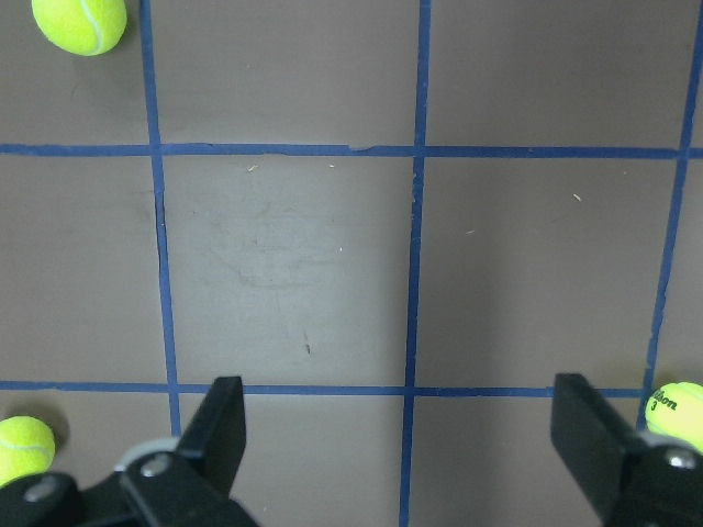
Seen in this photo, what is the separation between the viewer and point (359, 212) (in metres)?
0.473

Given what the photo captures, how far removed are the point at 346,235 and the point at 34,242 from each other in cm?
29.1

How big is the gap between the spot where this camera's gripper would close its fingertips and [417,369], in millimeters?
359

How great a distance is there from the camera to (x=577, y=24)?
43.8cm

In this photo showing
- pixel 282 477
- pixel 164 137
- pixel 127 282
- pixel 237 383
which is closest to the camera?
pixel 237 383

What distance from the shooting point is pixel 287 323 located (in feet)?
1.630

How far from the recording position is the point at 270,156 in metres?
0.461

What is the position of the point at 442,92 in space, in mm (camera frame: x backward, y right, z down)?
(-450, 72, -148)

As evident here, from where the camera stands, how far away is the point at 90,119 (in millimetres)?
453

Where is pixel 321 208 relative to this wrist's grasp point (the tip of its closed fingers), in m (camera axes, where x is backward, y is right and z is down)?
(-0.313, -0.047, -0.088)

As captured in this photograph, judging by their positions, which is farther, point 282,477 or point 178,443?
point 282,477

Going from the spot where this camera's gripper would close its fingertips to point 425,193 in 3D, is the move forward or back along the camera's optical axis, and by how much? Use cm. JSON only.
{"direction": "forward", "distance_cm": 31.0}

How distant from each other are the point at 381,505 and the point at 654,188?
41.5cm

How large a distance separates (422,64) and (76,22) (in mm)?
273

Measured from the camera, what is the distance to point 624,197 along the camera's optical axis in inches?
18.54

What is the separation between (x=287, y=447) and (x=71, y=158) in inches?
13.56

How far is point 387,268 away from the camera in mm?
485

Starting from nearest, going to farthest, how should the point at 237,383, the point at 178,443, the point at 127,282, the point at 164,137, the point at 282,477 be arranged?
1. the point at 178,443
2. the point at 237,383
3. the point at 164,137
4. the point at 127,282
5. the point at 282,477

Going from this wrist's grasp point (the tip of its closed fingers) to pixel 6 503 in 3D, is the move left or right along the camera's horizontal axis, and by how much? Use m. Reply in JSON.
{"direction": "left", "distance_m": 0.073}

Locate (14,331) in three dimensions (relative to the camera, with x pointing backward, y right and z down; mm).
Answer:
(-497, -336, 67)

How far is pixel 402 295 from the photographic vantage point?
49.1 cm

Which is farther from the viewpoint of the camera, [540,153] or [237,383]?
[540,153]

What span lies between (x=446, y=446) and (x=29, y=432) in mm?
407

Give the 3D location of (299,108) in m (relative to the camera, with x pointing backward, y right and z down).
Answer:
(-0.452, -0.054, -0.135)

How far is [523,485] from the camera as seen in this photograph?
1.769 feet

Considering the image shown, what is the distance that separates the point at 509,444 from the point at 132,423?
1.263ft

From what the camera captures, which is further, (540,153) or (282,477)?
(282,477)
